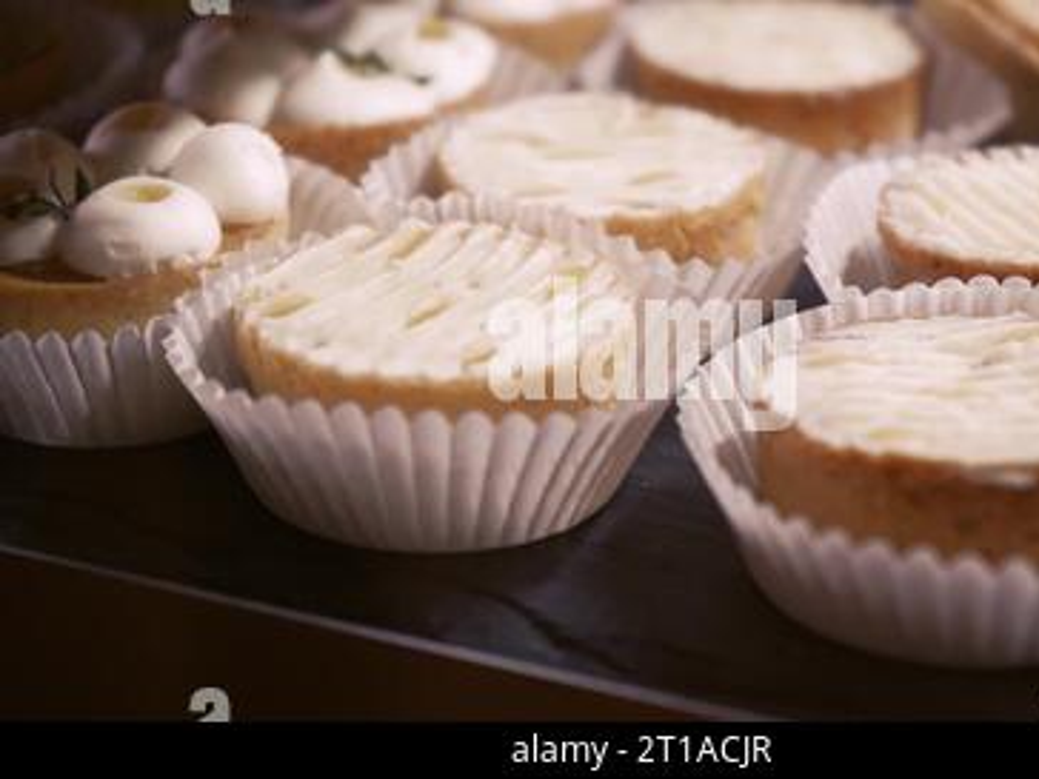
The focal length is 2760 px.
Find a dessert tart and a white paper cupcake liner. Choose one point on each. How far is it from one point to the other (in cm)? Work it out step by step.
Dessert tart: at (435, 321), depth ≈ 52.2 cm
White paper cupcake liner: at (418, 449), depth ≈ 49.4 cm
Difference in the image plane ≈ 2.4 cm
Depth difference = 52.2 - 49.4 = 2.8 cm
Total distance = √(difference in the image plane² + depth difference²) = √(2.4² + 2.8²) = 3.7 cm
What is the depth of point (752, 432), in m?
0.506
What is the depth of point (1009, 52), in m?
0.679
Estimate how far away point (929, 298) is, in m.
0.537
